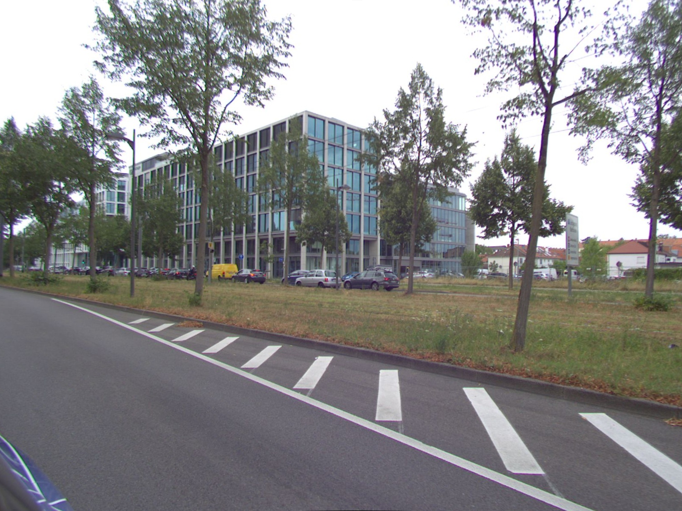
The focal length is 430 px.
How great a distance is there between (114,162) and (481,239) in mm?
24383

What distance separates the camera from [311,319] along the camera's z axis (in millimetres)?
10389

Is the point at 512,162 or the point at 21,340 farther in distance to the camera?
the point at 512,162

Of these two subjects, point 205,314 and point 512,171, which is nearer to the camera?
point 205,314

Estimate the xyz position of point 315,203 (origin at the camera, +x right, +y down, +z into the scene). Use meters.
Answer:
(-1.65, -3.28, 27.58)

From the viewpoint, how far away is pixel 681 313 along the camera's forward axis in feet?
43.1

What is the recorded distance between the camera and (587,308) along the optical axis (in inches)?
579

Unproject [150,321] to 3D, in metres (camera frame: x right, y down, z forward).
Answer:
(-4.88, 1.66, 11.17)

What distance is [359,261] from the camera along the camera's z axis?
70623mm

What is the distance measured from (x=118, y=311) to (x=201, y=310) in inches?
139

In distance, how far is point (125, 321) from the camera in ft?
37.1

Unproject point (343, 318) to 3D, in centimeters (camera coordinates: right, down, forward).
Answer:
(7, 151, 1047)

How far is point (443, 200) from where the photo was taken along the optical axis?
20648mm

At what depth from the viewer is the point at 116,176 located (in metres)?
21.0

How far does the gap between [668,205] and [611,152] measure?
10971mm

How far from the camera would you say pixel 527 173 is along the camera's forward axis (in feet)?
93.2

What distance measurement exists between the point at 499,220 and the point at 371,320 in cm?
2302

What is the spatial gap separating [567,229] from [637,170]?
250 inches

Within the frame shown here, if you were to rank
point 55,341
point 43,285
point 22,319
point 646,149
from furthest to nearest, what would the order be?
1. point 43,285
2. point 646,149
3. point 22,319
4. point 55,341

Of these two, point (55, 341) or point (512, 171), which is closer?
point (55, 341)

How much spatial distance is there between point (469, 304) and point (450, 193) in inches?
249

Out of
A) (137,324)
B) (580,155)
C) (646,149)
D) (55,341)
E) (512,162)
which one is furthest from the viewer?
(512,162)

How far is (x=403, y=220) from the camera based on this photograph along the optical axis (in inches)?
1376
